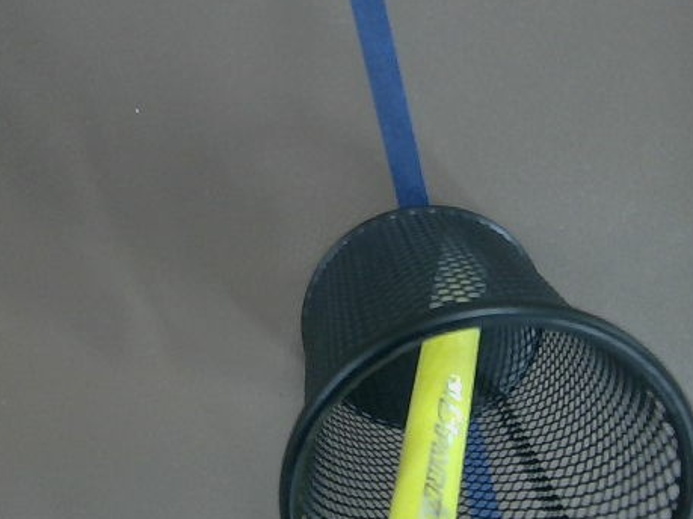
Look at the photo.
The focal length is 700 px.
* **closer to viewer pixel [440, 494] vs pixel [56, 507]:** Pixel [440, 494].
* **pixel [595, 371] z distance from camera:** 7.6 inches.
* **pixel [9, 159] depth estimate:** 8.6 inches.
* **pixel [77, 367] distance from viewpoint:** 9.5 inches.
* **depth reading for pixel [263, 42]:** 8.3 inches.
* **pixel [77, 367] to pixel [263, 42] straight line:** 5.0 inches.
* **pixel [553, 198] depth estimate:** 9.1 inches.
